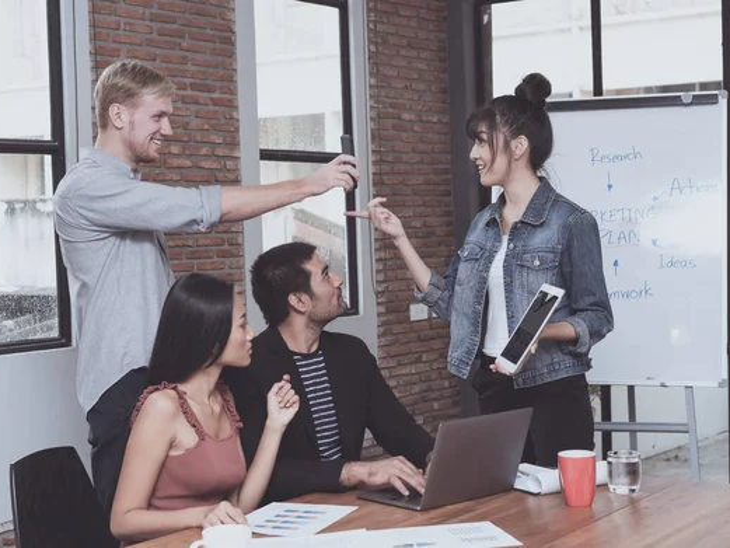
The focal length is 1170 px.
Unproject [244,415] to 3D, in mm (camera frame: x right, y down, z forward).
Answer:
(-301, 353, 2911)

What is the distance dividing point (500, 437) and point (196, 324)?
0.73 meters

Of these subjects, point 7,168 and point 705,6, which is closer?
point 7,168

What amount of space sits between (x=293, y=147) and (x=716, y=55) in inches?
81.2

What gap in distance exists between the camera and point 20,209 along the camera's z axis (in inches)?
173

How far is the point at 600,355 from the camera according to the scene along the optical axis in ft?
15.4

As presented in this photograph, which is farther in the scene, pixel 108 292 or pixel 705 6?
pixel 705 6

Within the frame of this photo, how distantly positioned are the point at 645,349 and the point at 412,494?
7.89 ft

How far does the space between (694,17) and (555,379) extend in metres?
3.02

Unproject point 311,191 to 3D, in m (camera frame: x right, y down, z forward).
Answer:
(-0.14, -0.21, 2.98)

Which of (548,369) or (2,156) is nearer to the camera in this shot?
(548,369)

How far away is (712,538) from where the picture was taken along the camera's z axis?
215cm

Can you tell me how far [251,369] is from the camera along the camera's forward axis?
9.84 ft

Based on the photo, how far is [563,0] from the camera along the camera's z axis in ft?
19.7

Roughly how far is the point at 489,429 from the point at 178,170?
2.86 meters

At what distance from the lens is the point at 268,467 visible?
2.63 m

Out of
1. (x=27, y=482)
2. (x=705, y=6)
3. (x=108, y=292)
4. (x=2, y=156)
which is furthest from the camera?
(x=705, y=6)

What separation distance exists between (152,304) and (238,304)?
46 cm

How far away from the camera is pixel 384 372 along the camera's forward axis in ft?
19.9

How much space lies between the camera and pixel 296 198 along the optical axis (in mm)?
3022

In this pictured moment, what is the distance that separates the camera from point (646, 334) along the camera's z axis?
4643 millimetres

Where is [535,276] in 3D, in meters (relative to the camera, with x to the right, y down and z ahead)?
(0.47, 0.01, 3.23)

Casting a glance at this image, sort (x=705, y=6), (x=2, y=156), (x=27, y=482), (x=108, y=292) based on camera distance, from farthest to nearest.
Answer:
(x=705, y=6) > (x=2, y=156) > (x=108, y=292) > (x=27, y=482)
